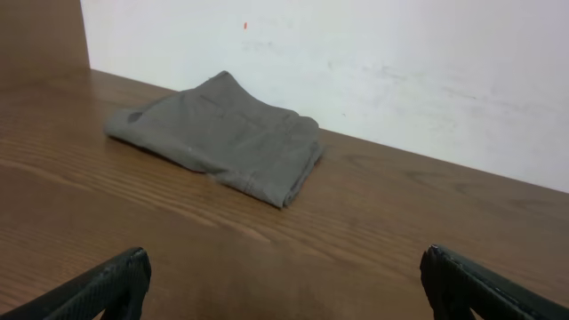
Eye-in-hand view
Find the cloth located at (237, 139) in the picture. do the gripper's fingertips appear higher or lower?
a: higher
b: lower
b
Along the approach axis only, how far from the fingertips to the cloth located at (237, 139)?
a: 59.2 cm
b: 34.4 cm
b
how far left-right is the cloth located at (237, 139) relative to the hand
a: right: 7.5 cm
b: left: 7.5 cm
b
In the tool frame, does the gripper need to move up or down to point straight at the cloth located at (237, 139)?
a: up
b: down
b
